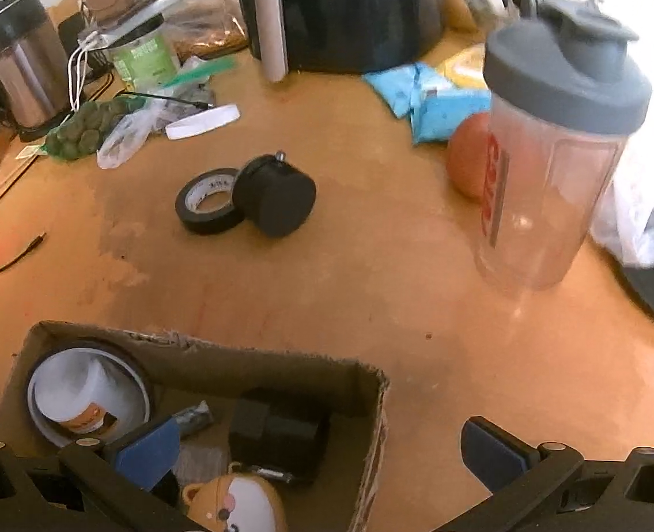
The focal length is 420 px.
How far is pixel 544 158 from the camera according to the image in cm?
19.6

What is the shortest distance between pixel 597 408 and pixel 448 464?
0.109 meters

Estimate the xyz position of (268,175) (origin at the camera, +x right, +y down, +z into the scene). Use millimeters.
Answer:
(-44, -69, 322)

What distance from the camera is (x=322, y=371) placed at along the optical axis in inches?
8.08

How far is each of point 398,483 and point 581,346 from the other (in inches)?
6.23

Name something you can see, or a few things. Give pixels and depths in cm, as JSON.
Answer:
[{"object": "bear-shaped toy", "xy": [236, 503], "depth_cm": 18.5}, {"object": "black caster wheel", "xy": [276, 196], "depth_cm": 32.2}, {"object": "brown tape roll", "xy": [89, 396], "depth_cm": 21.5}, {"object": "black tape roll", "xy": [208, 202], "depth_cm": 40.1}, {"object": "black block", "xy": [276, 434], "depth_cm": 20.8}, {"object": "cardboard box", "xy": [213, 356], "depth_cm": 22.0}]

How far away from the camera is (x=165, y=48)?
0.563 m

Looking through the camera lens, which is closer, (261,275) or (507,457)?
(507,457)

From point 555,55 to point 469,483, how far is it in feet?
0.755

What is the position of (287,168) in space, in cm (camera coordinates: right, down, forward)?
(-3.0, -7.6, 32.9)

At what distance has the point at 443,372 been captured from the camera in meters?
0.265

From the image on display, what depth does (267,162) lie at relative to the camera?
33.1 cm

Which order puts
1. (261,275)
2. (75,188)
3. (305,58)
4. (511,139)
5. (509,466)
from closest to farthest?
(509,466)
(511,139)
(261,275)
(75,188)
(305,58)

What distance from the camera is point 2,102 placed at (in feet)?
1.832

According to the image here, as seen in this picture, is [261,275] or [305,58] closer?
[261,275]

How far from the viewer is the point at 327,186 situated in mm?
391

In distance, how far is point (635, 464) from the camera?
2.76 inches

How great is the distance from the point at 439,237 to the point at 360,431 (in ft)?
0.552
